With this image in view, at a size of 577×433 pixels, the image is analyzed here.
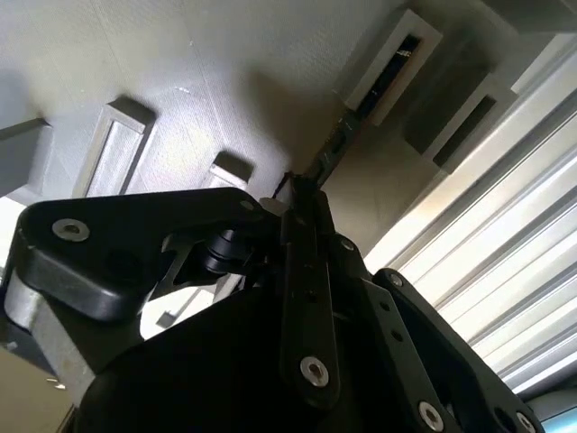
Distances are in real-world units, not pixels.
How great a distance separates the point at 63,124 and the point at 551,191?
22.7 cm

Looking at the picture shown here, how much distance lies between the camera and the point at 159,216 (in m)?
0.088

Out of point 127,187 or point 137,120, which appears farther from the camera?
point 127,187

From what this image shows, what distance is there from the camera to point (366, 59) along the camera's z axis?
0.139m

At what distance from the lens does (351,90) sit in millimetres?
145

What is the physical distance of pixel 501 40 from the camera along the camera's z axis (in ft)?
0.445

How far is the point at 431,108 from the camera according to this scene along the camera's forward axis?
0.148 metres

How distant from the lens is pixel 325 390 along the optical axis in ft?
0.198

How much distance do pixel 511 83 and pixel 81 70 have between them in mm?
174

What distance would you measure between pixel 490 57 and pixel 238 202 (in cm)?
11.5

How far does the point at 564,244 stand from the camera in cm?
18.6

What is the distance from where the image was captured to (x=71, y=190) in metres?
0.166

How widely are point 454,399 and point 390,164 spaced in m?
0.101

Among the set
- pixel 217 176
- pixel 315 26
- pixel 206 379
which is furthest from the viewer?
pixel 217 176

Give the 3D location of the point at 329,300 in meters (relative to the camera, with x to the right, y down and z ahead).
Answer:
(0.010, 0.020, 0.084)

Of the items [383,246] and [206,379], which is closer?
[206,379]

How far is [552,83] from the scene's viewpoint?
0.149 meters

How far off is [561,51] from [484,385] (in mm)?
139

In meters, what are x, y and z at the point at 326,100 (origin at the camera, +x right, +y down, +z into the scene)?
(0.016, -0.047, 0.147)

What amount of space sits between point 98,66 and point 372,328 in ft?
0.462

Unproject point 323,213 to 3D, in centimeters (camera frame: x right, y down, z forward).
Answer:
(1.3, -0.1, 13.2)

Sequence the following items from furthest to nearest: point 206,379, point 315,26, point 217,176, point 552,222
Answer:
point 552,222 → point 217,176 → point 315,26 → point 206,379
